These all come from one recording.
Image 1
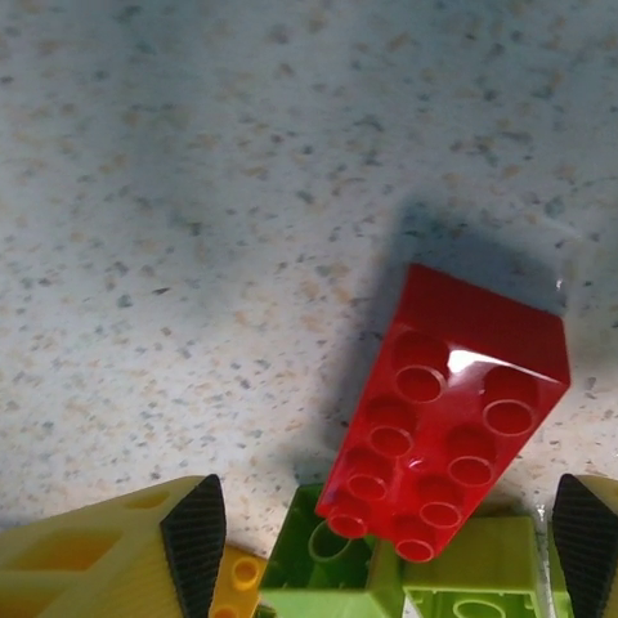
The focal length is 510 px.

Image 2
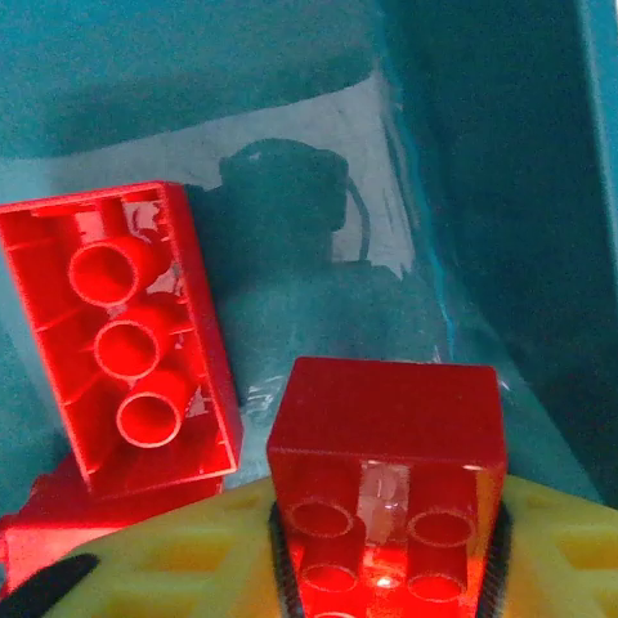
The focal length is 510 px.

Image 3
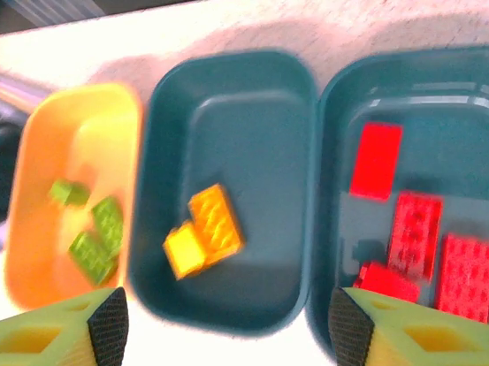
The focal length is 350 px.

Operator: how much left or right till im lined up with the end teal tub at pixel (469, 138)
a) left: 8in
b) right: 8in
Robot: b
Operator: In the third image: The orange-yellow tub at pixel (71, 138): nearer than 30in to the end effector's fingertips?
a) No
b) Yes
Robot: b
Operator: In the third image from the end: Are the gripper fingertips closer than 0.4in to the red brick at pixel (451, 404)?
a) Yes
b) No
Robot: b
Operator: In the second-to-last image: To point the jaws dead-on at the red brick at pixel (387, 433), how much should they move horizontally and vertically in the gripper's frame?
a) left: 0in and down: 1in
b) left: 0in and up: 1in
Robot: b
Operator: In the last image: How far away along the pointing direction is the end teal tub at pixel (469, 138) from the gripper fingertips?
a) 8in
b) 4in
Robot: a
